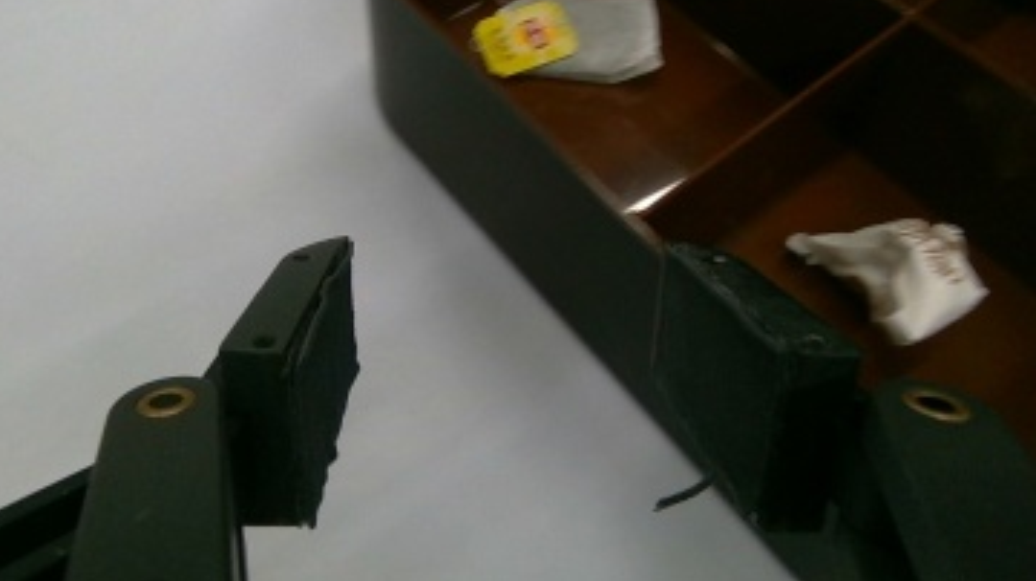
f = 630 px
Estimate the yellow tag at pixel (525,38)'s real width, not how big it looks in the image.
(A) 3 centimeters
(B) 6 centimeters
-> (A) 3 centimeters
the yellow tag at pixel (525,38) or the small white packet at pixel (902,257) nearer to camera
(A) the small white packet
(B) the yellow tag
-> (A) the small white packet
